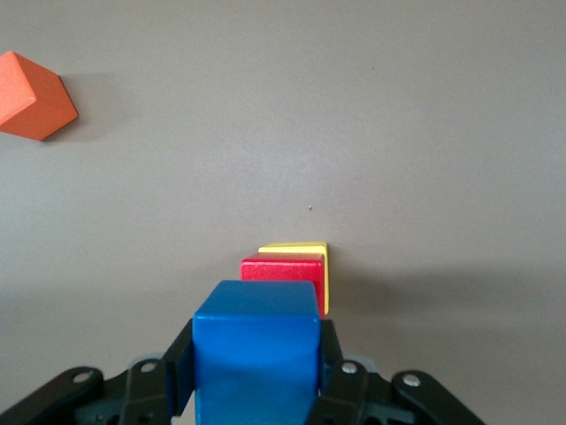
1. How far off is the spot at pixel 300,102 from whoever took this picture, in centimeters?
29.6
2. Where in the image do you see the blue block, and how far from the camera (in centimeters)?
257,350, 12.8 centimetres
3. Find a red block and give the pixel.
283,268
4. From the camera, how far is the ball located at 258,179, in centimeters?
No ball in view
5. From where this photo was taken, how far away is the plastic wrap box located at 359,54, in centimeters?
Not in this picture
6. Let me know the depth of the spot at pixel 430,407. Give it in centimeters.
9.4
